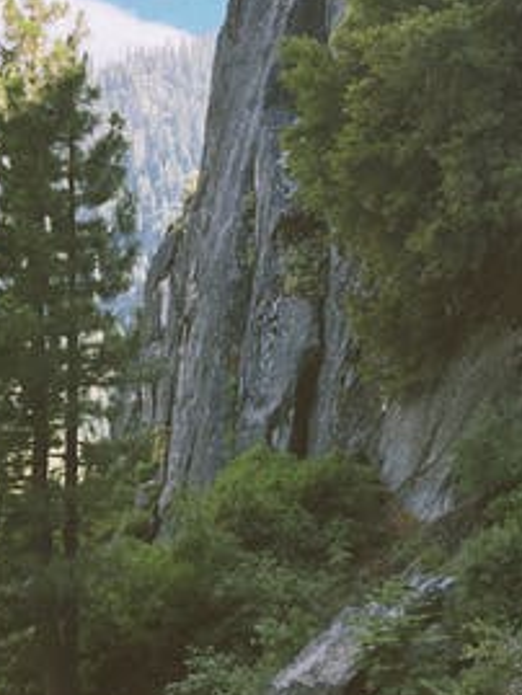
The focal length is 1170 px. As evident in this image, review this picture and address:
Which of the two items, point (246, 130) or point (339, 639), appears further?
point (246, 130)

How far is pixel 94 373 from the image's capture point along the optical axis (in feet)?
62.8

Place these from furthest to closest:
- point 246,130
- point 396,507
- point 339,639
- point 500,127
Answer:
point 246,130 > point 396,507 > point 500,127 > point 339,639

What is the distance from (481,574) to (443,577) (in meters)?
0.82

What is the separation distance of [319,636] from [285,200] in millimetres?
15686

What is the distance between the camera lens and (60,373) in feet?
61.3

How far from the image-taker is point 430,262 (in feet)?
59.4

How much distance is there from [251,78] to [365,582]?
20.6 m

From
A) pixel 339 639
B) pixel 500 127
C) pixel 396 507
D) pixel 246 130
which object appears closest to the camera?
pixel 339 639

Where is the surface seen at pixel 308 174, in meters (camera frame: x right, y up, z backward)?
(0.78, 2.88, -19.61)

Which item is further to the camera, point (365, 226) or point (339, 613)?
point (365, 226)

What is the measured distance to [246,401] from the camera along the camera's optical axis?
28.6 m

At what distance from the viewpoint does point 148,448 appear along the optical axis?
65.2 ft

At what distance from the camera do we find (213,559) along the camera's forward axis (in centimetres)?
1993

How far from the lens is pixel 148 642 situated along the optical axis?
64.4 feet

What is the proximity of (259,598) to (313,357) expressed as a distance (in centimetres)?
843

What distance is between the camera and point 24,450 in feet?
62.1

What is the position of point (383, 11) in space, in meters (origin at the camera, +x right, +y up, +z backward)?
(1.91, 5.27, -18.58)

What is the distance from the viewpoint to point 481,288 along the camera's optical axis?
62.3 feet

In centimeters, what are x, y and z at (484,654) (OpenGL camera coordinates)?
(210, -291, -1122)

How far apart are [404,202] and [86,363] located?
18.7 ft

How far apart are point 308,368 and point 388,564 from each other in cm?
978
